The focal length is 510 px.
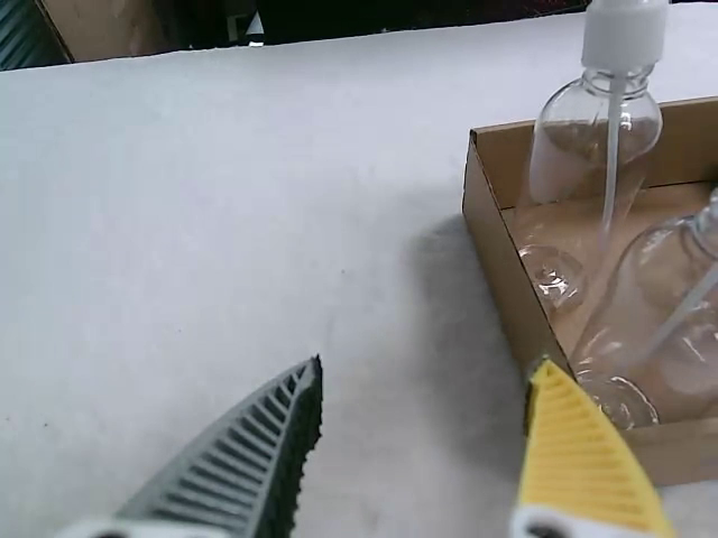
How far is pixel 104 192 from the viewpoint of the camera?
1.136 feet

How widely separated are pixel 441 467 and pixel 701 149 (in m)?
0.22

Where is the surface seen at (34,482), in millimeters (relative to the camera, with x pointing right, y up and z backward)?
(-143, -93, -222)

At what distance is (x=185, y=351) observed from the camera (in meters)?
0.26

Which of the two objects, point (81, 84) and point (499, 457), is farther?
point (81, 84)

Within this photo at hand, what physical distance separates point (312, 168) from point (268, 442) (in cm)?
26.4

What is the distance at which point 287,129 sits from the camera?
1.228 ft

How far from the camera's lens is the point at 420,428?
223 mm

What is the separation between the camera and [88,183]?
0.35m

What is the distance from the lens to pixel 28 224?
331 mm

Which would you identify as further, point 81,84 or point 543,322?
point 81,84

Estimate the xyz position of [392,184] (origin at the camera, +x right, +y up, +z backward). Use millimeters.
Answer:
(21, 56, -326)

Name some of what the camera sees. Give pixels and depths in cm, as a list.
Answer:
- capped bottle (583, 147): 18.6 cm
- cardboard box (499, 263): 24.1 cm

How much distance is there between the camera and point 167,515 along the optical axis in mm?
83

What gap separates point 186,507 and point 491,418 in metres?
0.17

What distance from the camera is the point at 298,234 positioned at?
0.30 m

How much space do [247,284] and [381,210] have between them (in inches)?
3.67

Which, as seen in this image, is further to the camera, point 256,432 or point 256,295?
point 256,295
